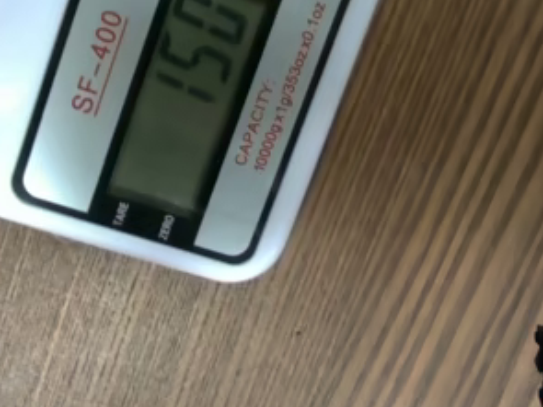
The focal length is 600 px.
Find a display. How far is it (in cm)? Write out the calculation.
Pixel: (170, 150)
Opposite edges: (144, 78), (235, 109)
Size in pixels = sqrt((235 - 144)^2 + (109 - 78)^2) = 96 px
True size ≈ 2.1 cm
Distance = focal length * true size / size in pixels = 600 * 2.1 / 96 = 13.1 cm
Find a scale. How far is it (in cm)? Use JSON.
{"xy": [100, 93], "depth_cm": 12.7}
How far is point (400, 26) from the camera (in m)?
0.149
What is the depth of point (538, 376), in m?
0.164
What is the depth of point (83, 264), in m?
0.154
